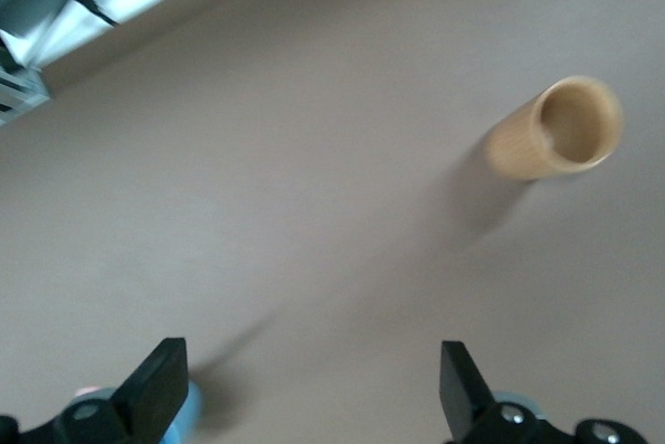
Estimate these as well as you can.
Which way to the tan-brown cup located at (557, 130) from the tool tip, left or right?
right
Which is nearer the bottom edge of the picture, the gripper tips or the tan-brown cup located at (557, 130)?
the gripper tips
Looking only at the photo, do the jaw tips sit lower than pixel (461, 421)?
no
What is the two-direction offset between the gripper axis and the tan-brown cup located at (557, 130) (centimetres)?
right: 25 centimetres; up: 9 centimetres
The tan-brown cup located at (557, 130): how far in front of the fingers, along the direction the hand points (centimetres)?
33 centimetres
